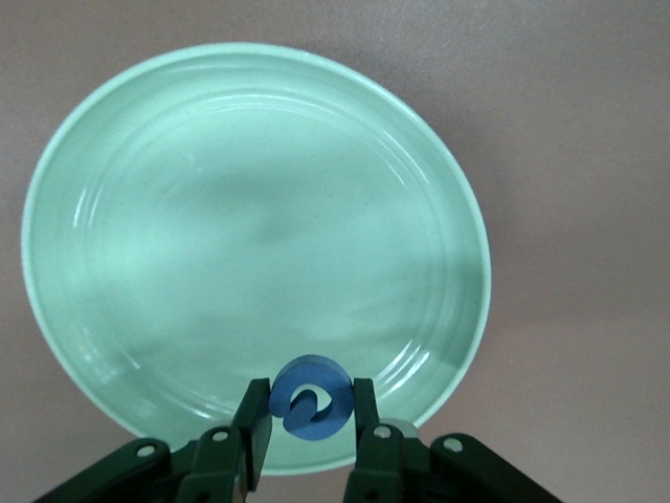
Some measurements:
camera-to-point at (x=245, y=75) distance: 0.154 m
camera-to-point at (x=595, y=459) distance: 0.228 m
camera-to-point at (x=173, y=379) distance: 0.211 m
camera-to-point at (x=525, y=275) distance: 0.191 m
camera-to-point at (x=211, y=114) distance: 0.168 m
